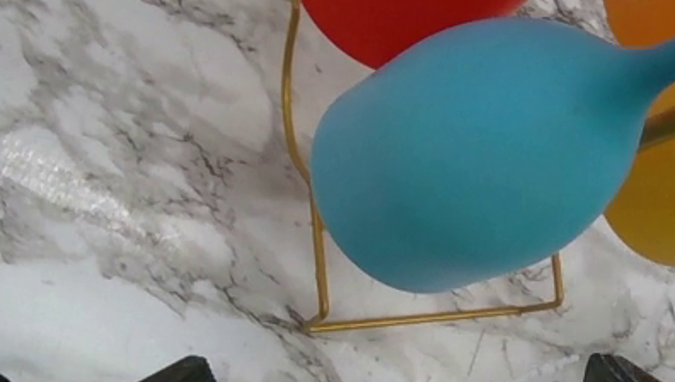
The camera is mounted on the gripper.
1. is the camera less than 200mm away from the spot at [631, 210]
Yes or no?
no
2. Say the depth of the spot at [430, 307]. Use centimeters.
About 45.3cm from the camera.
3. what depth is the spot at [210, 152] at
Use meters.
The depth is 0.431m.
